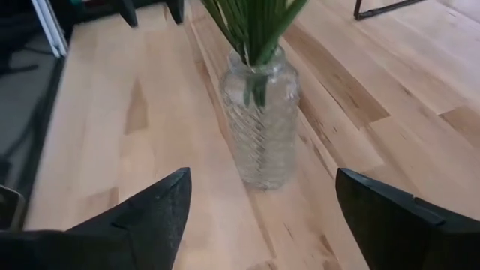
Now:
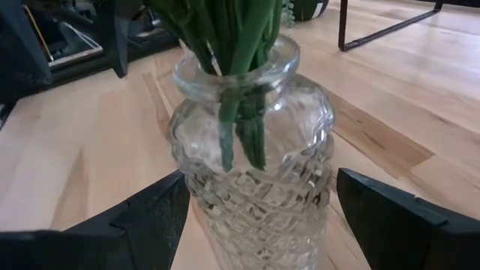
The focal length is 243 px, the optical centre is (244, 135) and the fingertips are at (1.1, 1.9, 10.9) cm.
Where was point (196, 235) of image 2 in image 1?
[221, 143]
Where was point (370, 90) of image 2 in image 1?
[364, 59]
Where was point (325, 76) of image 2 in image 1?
[334, 42]
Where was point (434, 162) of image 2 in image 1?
[387, 121]
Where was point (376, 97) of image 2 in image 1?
[367, 66]
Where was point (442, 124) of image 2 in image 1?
[404, 95]
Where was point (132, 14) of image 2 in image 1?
out of view
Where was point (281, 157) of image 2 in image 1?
[273, 102]
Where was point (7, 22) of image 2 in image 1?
out of view
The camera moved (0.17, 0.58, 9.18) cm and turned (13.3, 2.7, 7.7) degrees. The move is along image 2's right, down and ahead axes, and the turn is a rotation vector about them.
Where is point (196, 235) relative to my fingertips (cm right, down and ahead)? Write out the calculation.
Match in image 1: (221, 143)
Lens distortion: small
Without the rotation = (221, 143) rotated by (-13.3, -2.7, -7.7) degrees = (214, 205)
Disparity in y = 205 - 235 = -30 px
Pixels from centre = 205 - 135 = 70 px
Depth = (focal length * move down - pixels from centre * move ahead) / disparity = (243 * 0.58 - 70 * 9.18) / (-30) = (140.94 - 642.6) / (-30) = -501.66 / (-30) = 16.7 cm
Right of the camera = (x - centre x) * depth / focal length = (196 - 244) * 16.7 / 243 = -3.3 cm
Down from the camera = (y - centre y) * depth / focal length = (235 - 135) * 16.7 / 243 = 6.9 cm
Offset = (right, down, depth) - fingertips = (-3.3, 6.9, 16.7) - (1.1, 1.9, 10.9) = (-4.4, 5.0, 5.8) cm
Would the fingertips close on that exact spot? no
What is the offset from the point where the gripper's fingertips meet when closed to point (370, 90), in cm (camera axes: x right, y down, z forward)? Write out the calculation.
Match in image 1: (364, 59)
Lens distortion: small
Without the rotation = (364, 59) rotated by (-13.3, -2.7, -7.7) degrees = (338, 105)
Disparity in x = 338 - 370 = -32 px
Pixels from centre = 338 - 244 = 94 px
Depth = (focal length * move right - pixels from centre * move ahead) / disparity = (243 * 0.17 - 94 * 9.18) / (-32) = (41.31 - 862.92) / (-32) = -821.61 / (-32) = 25.7 cm
Right of the camera ≈ 13.5 cm
Down from the camera ≈ -4.8 cm
Offset = (right, down, depth) - fingertips = (13.5, -4.8, 25.7) - (1.1, 1.9, 10.9) = (12.4, -6.7, 14.8) cm
Would the fingertips close on that exact spot? no
